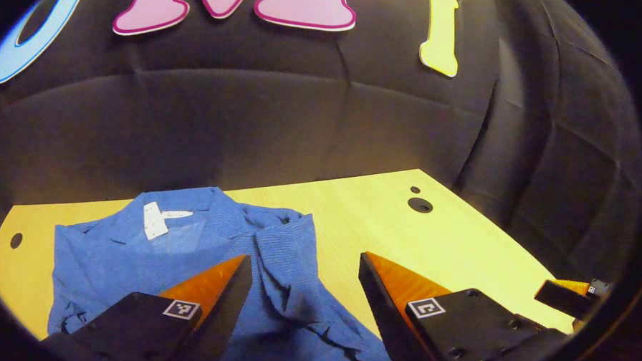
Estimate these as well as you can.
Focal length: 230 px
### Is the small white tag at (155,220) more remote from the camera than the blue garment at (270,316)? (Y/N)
Y

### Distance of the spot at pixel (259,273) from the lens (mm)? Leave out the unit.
242

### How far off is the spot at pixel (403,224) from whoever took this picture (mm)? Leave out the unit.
394

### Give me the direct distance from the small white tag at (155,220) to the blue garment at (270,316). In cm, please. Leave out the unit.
23.5

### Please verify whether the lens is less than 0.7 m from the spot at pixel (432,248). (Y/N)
Y

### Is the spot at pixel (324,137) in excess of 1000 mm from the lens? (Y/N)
N

